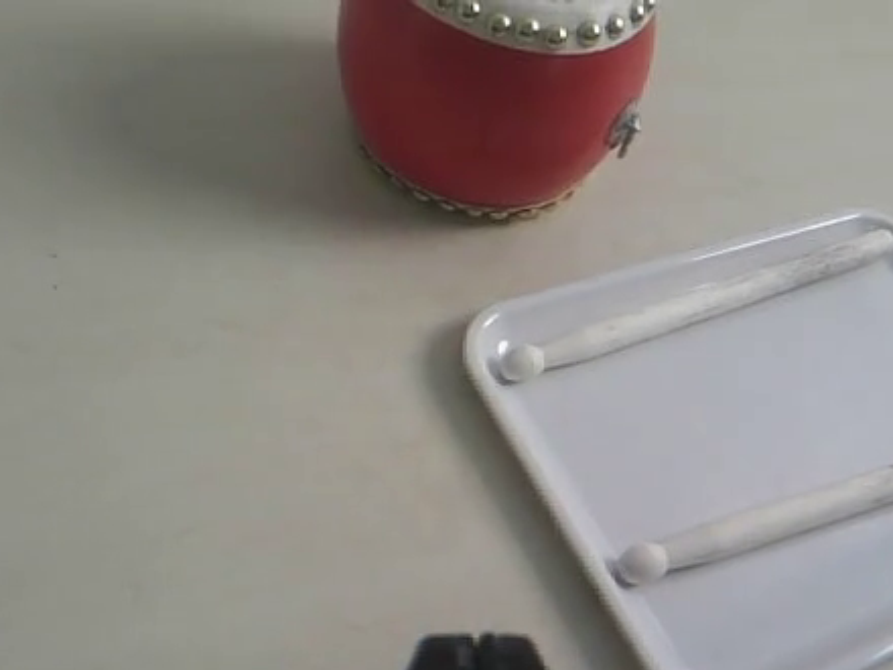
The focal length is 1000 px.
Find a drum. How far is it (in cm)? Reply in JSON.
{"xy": [486, 102], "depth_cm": 39.9}
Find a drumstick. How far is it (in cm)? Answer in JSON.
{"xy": [774, 522], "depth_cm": 39.9}
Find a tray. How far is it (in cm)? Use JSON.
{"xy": [873, 366], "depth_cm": 46.2}
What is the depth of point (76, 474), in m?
0.350
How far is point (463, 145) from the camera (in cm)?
41.8
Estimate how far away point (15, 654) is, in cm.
31.2
